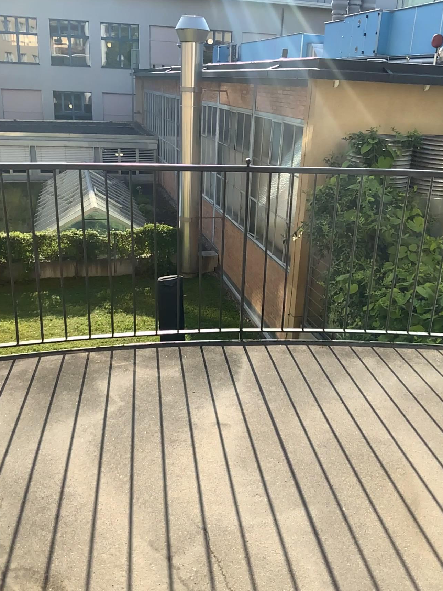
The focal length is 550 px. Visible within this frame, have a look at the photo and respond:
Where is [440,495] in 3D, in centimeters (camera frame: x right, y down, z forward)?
(84, 77, 209)

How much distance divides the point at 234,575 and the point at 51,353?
1.73m

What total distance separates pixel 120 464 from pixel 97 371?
2.55 ft

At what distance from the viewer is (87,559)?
1.76 metres

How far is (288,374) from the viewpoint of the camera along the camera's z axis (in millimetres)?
2944

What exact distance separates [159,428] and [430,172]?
2.01 m

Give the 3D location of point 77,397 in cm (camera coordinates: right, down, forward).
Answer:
(-69, 49, 263)

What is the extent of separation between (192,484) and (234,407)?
577mm

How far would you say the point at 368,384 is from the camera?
285 cm

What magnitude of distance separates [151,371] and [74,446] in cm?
72

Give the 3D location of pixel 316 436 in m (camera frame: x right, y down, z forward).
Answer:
(0.42, 0.62, 2.42)

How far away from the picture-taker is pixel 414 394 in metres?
2.75

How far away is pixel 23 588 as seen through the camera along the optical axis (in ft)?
5.42

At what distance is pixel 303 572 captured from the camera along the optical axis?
1739mm

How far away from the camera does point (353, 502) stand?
2045 mm

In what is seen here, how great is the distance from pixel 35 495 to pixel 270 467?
0.90 m

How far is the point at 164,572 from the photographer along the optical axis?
1721 mm

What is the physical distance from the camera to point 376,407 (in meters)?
2.63
